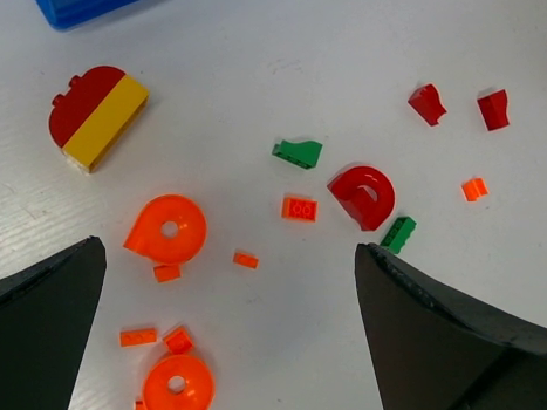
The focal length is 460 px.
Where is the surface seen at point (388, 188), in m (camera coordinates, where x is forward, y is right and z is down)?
(0.370, 0.091, -0.014)

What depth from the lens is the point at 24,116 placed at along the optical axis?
0.966 feet

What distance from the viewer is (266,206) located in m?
0.35

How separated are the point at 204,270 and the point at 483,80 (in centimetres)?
31.0

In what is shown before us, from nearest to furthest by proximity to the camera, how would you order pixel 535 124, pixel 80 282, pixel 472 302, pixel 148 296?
pixel 472 302 → pixel 80 282 → pixel 148 296 → pixel 535 124

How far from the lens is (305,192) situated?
36.2 cm

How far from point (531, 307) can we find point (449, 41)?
255 millimetres

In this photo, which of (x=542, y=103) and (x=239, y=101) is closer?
(x=239, y=101)

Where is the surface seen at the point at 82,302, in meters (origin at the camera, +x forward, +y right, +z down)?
(0.129, -0.055, 0.028)

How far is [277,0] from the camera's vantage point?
1.194 ft

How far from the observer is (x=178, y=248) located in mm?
310

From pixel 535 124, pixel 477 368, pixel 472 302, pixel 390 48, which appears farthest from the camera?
pixel 535 124

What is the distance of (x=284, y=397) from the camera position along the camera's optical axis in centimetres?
34.6

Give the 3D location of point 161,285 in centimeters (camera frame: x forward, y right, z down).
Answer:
(31.9, -7.9, 5.6)

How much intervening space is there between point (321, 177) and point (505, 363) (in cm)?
30.3

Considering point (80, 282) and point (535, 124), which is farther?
point (535, 124)

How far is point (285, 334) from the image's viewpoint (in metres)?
0.35

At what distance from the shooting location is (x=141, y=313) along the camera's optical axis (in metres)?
0.31

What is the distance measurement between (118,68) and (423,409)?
11.67 inches

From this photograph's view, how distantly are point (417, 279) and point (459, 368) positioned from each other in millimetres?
32

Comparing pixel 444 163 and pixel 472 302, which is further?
pixel 444 163

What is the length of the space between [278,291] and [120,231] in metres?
0.12

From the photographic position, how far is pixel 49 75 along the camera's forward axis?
0.989ft
